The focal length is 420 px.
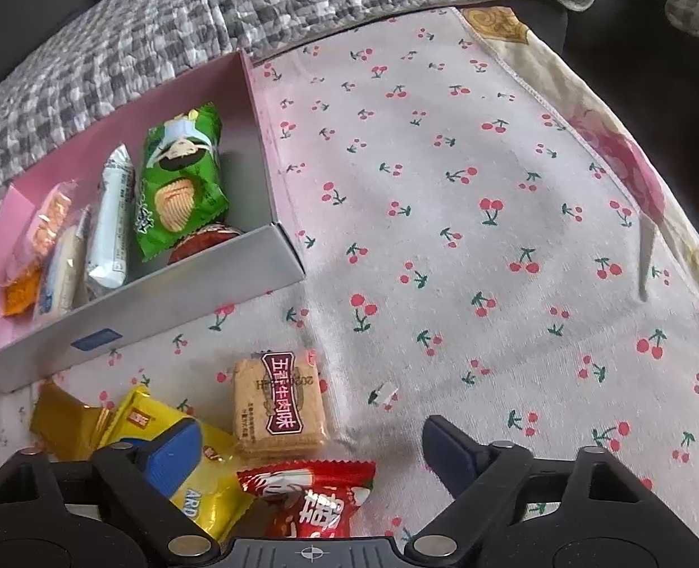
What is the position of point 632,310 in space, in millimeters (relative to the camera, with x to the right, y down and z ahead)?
(130, 9, 160)

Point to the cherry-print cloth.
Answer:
[482, 215]

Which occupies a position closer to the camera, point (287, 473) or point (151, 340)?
point (287, 473)

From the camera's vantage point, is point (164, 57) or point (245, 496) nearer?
point (245, 496)

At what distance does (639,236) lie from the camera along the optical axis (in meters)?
0.177

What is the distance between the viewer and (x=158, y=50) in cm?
29.5

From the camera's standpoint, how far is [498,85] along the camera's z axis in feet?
0.836

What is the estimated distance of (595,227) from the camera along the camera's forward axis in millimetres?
186

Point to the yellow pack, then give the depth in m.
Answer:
(206, 490), 0.144 m

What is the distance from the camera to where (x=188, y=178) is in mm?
213

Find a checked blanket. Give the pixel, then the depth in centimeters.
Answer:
(257, 7), 29.7 centimeters

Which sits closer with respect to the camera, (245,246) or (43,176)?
(245,246)

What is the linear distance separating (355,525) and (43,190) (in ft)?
1.225

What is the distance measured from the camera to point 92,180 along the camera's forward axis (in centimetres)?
30.9

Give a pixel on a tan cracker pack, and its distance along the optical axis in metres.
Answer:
[279,406], 0.152 metres

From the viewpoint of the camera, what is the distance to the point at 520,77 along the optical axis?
0.842ft

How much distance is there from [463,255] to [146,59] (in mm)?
308

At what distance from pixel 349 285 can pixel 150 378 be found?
0.378 feet

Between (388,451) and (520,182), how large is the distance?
0.152 meters

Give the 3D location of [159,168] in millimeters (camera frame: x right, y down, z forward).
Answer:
(-106, -68, 215)

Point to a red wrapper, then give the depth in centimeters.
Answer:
(313, 501), 12.7 centimeters

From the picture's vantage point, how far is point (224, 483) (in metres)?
0.146
